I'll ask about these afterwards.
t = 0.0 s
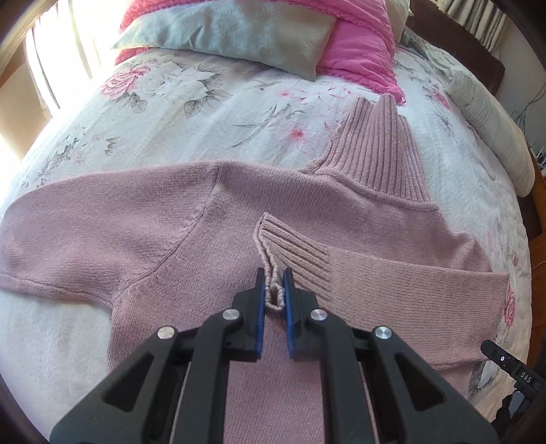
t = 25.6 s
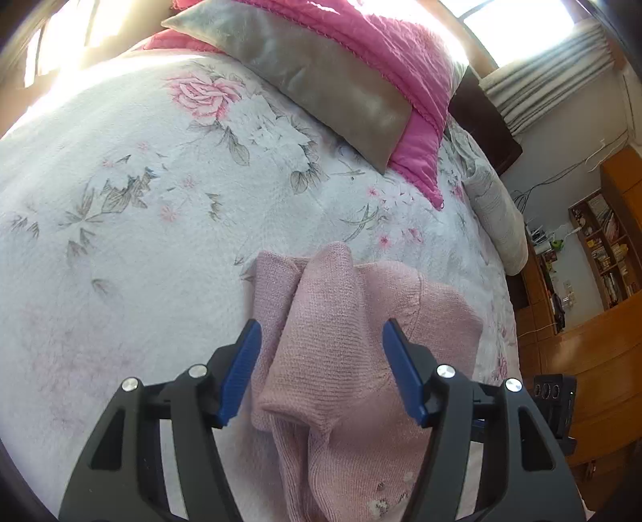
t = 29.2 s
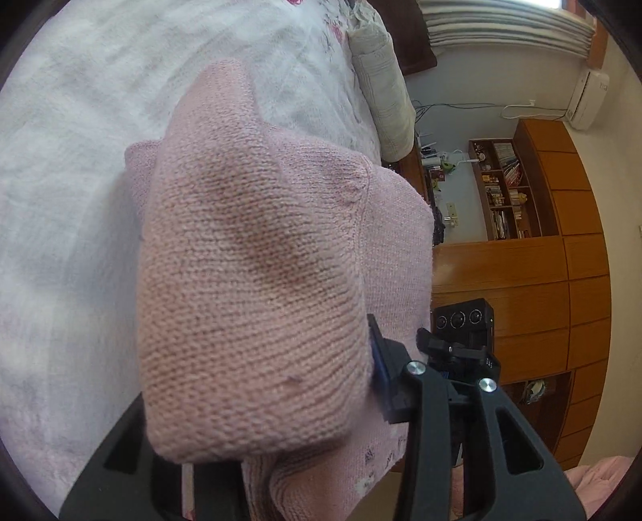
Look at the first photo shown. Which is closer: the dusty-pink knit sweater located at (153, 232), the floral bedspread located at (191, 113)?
dusty-pink knit sweater

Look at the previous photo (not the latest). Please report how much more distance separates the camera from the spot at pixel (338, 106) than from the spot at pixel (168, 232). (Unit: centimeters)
18.4

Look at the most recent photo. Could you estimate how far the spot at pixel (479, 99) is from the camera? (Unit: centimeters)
145.2

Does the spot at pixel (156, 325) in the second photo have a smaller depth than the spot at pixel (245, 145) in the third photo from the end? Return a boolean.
true

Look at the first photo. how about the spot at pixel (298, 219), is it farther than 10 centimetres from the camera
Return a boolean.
true

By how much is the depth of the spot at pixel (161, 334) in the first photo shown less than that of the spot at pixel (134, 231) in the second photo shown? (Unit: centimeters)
6.9

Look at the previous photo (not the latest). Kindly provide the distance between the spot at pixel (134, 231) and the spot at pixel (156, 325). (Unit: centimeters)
6.7

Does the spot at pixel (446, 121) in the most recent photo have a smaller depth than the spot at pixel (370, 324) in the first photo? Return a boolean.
false

